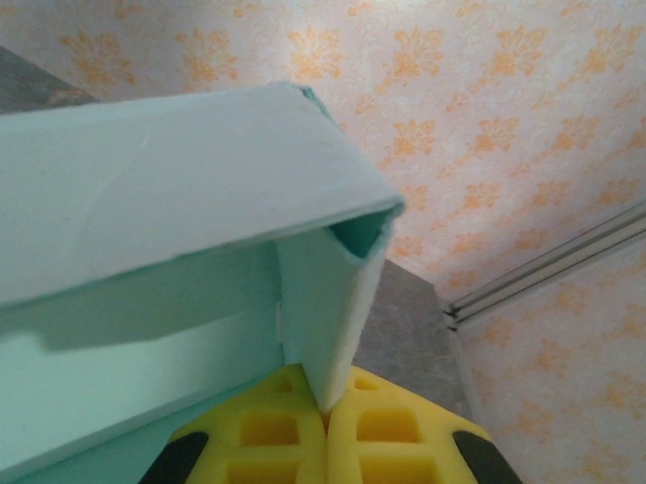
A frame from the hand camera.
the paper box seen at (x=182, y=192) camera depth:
51 mm
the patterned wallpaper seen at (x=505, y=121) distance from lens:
428 mm
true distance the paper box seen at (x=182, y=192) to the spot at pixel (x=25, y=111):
346 mm
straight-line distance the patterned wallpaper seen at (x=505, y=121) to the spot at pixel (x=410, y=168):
113 mm
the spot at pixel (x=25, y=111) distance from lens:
305 mm
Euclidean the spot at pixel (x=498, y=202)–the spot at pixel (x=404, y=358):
240 mm
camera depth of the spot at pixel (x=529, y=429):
559 mm
